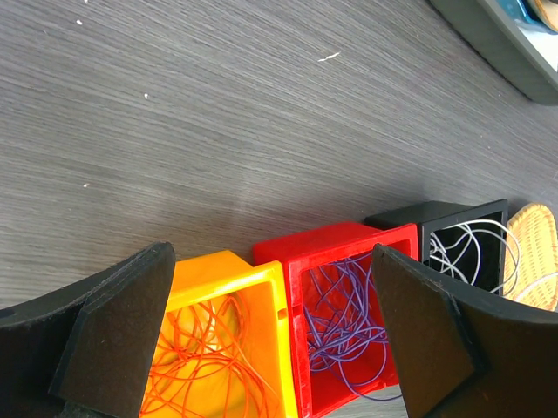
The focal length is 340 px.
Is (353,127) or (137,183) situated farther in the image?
(353,127)

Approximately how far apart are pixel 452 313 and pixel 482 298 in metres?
0.011

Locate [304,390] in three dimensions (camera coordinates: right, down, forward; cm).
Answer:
(1.7, 12.4, 23.4)

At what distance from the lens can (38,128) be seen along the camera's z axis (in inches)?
8.22

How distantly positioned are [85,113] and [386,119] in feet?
0.856

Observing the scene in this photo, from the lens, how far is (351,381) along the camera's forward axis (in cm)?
32.1

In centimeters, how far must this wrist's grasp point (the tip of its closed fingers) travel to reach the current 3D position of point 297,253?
9.3

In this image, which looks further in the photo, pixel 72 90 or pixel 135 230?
pixel 135 230

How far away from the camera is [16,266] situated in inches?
8.39

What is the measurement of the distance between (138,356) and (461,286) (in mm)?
103

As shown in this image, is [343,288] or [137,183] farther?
[343,288]

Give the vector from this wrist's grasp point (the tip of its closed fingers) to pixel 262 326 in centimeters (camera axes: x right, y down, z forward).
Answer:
(-0.8, 6.1, 8.6)

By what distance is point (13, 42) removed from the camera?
7.78 inches

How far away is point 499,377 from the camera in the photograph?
6.7cm

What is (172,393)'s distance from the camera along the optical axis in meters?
0.268

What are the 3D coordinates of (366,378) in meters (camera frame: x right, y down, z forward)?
(0.082, 0.159, 0.323)

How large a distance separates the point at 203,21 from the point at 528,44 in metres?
0.306

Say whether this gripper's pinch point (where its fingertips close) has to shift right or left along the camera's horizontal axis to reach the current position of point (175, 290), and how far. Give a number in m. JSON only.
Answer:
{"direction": "left", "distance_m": 0.054}

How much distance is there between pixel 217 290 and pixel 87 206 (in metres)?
0.110

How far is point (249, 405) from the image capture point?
295mm

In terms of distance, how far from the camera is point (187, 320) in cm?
26.6

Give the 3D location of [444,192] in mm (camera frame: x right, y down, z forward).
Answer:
(189, -22, 393)

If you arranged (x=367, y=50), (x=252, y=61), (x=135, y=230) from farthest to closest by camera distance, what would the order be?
(x=367, y=50) → (x=252, y=61) → (x=135, y=230)

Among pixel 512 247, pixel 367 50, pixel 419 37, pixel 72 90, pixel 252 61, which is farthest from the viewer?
pixel 512 247

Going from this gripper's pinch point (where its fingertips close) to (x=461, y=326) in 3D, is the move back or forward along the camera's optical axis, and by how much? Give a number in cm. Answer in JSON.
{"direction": "back", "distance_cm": 7.0}

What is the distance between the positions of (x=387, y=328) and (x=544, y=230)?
478mm

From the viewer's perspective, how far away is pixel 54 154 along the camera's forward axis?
8.44 inches
